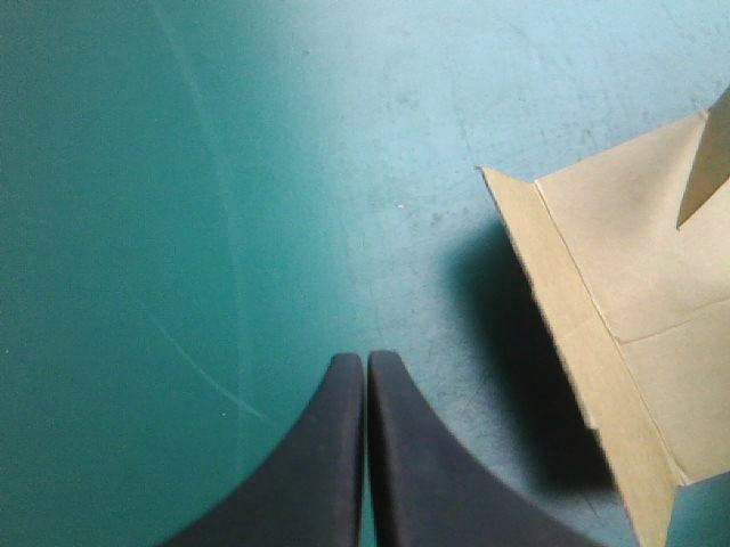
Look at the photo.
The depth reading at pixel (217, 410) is 31.3 cm.
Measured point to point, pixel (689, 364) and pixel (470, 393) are 11.9 cm apart.
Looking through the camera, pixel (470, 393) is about 31.4 cm away.
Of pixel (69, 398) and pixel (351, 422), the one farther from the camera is pixel (69, 398).
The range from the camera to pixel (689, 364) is 31.0 cm.
